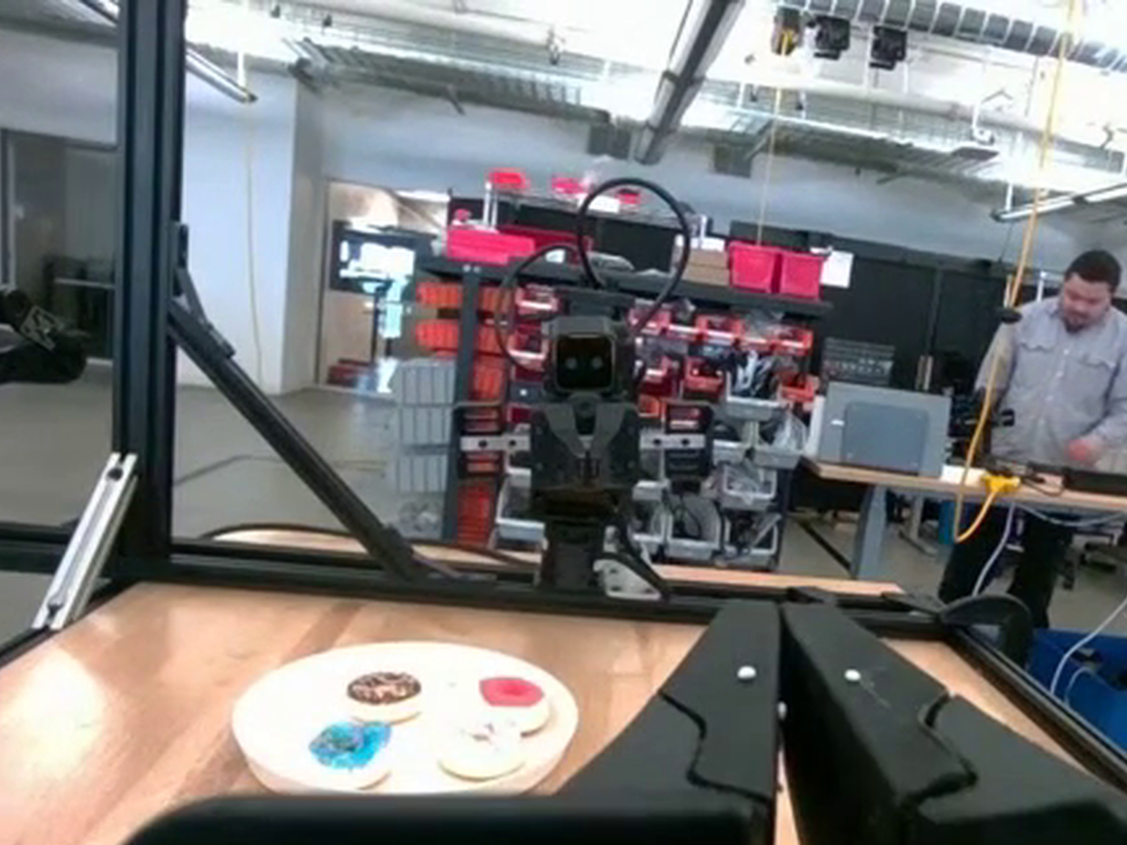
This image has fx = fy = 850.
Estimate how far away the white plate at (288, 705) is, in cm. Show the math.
Physical size: about 19.3 cm
Opposite edges: (234, 718), (576, 718)
Size in pixels = 576 - 234 = 342 px
Distance = focal length * physical size / size in pixels = 850 * 19.3 / 342 = 48.0 cm
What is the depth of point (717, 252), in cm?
227.6
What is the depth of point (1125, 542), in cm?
394.2
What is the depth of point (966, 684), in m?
0.70
